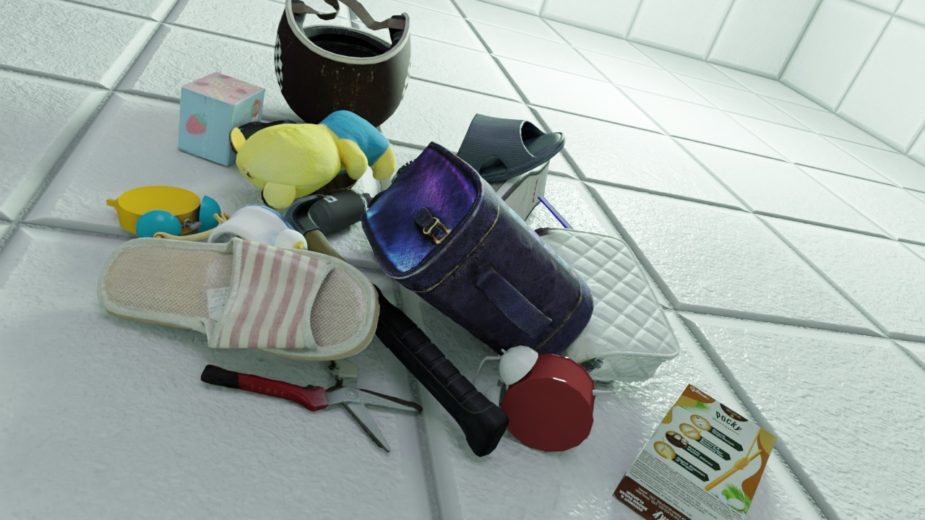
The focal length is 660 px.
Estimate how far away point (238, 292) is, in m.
0.572
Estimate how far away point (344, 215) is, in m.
0.828
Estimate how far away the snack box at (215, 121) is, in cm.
92.3
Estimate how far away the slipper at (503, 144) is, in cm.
94.0
